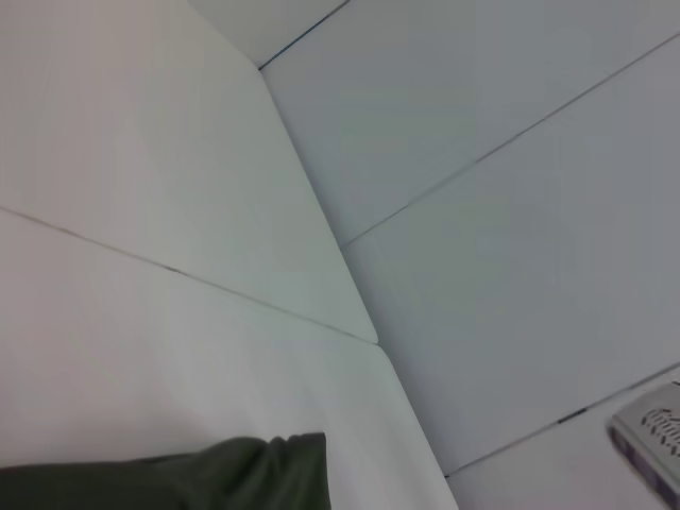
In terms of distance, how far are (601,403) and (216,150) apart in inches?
21.93

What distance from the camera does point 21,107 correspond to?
47.3 cm

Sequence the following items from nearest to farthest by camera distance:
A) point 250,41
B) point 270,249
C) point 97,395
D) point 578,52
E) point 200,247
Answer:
point 97,395
point 200,247
point 270,249
point 578,52
point 250,41

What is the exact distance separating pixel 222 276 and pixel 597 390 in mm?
493

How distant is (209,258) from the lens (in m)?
0.598

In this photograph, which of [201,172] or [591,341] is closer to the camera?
[201,172]

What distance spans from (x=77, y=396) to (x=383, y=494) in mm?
377

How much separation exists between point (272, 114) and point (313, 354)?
1.708 feet

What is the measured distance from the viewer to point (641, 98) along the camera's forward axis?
33.07 inches

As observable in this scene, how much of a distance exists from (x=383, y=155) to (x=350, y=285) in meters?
0.207

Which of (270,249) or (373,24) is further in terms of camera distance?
(373,24)

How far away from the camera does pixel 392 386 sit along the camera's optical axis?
2.806ft

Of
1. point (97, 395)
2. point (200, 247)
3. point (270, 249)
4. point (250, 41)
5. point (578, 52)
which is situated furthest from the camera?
point (250, 41)

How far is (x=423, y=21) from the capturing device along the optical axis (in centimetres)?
99.4

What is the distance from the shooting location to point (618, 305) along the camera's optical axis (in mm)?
808

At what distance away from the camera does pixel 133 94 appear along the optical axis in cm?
64.9

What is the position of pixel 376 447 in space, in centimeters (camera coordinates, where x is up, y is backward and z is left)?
(-20.4, -69.8, -4.7)

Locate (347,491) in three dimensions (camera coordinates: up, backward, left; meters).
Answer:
(-0.211, -0.589, -0.014)

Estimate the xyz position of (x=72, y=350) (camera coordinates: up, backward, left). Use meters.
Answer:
(-0.054, -0.385, 0.153)

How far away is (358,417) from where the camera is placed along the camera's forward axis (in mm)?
703

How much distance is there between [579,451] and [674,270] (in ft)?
0.811

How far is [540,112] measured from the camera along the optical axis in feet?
2.927

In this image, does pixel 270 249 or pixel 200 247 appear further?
pixel 270 249
